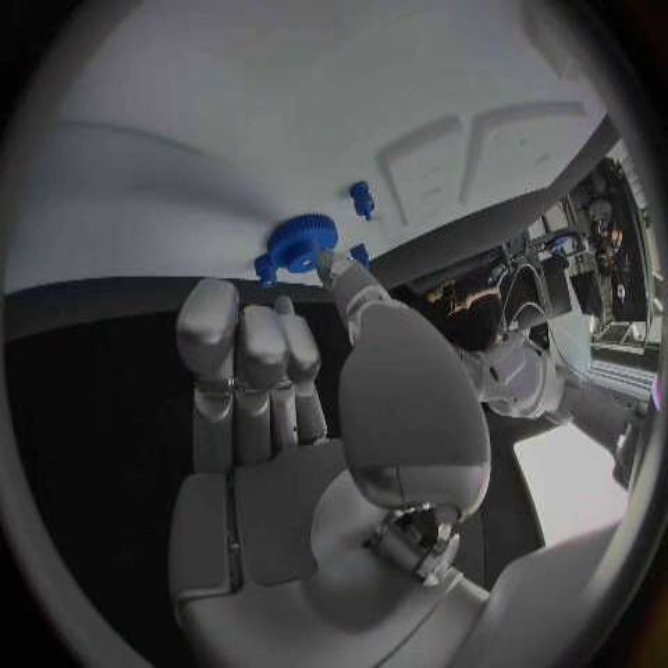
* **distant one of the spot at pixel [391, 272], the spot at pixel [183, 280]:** spot at pixel [391, 272]
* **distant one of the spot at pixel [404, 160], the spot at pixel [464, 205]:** spot at pixel [464, 205]
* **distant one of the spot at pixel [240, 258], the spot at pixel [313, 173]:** spot at pixel [240, 258]
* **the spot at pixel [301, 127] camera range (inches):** 2.5
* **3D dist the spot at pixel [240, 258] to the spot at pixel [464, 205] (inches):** 9.2
